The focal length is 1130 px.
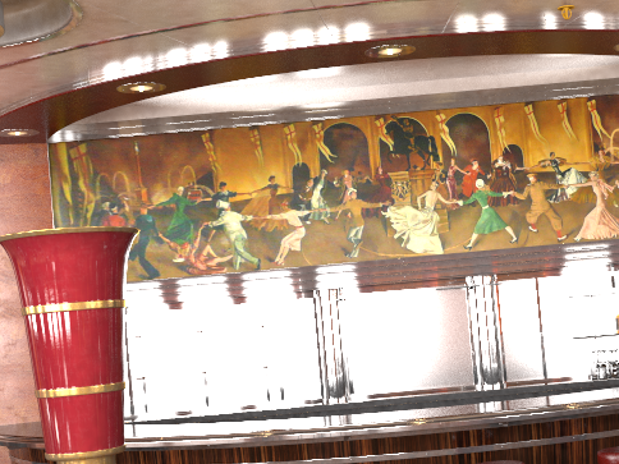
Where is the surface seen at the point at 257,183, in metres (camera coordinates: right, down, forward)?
(-0.47, -0.44, 10.44)

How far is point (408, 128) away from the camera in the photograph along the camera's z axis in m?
10.4

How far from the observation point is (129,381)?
10.6 meters

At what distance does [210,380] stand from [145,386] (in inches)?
23.7

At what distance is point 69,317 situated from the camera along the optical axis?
3.08 m

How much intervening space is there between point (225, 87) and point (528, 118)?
9.03 feet

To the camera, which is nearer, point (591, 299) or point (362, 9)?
point (362, 9)

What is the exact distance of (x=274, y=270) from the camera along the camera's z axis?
1033 centimetres

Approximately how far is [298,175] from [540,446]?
4.01 meters

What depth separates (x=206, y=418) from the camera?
10.1 meters

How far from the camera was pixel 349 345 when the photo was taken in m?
10.5

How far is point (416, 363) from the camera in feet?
34.2

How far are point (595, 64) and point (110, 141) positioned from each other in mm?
4462

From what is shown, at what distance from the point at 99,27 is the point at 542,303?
5147 mm

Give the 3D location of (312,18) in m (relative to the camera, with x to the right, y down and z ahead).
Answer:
(0.02, -1.33, 7.17)

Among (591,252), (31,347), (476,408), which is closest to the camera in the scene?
(31,347)

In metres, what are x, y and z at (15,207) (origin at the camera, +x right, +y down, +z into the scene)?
(-2.62, -0.21, 10.41)

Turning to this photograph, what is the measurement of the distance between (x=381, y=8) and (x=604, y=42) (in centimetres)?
200

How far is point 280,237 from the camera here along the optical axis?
409 inches

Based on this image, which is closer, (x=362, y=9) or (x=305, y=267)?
(x=362, y=9)

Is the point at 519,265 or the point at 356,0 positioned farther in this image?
the point at 519,265

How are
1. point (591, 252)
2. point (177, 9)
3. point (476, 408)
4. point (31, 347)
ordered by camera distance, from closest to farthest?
point (31, 347), point (177, 9), point (476, 408), point (591, 252)

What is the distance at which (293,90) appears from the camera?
406 inches
